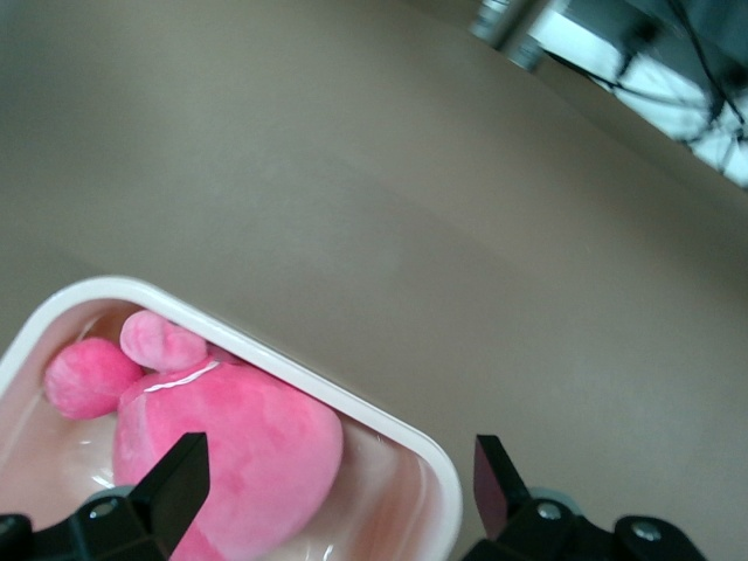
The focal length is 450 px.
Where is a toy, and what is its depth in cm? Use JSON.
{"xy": [274, 438], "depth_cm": 33.4}
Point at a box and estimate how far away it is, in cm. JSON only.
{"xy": [393, 505], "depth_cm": 40.7}
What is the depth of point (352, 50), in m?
0.482
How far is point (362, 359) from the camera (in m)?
0.465
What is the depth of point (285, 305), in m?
0.459
